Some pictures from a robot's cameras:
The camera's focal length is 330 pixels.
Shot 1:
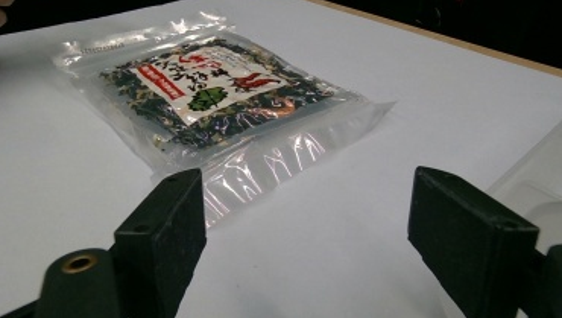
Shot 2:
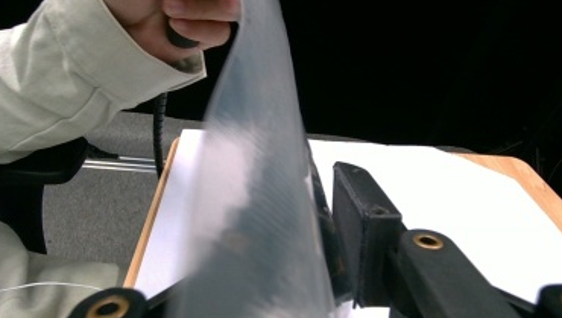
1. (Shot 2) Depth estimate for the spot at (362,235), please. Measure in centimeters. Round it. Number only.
8
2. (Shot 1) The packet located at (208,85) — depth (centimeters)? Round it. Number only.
28
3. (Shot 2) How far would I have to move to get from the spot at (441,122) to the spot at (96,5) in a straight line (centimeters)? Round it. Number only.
139
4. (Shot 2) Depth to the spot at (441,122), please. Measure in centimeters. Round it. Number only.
138
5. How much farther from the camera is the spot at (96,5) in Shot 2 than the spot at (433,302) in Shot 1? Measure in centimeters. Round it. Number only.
9
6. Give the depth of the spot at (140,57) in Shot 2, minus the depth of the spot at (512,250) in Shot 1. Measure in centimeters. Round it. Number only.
20
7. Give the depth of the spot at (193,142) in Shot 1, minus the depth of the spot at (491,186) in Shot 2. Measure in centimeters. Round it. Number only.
-25
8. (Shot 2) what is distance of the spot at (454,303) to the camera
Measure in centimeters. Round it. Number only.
5
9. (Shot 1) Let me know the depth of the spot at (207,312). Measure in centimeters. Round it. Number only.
15
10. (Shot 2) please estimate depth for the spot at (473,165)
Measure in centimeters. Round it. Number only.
51
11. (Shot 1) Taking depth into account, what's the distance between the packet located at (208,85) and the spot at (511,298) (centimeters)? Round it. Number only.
26
